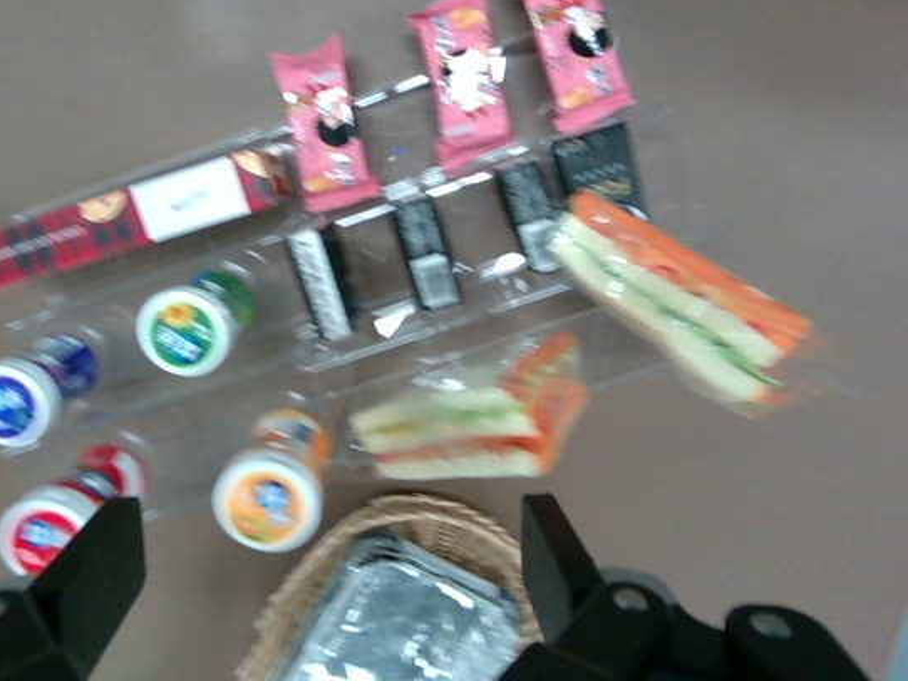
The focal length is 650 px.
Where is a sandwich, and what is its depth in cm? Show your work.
Position in the image: (727, 332)
Edges: (554, 235), (775, 368)
Span in pixels = √((775 − 554)² + (368 − 235)²) = 258 px
True span ≈ 13.7 cm
Distance from the camera = focal length × true span / span in pixels = 650 × 13.7 / 258 = 34.5 cm
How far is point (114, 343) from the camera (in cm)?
57.0
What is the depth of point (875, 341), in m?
0.550
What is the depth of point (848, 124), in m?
0.523
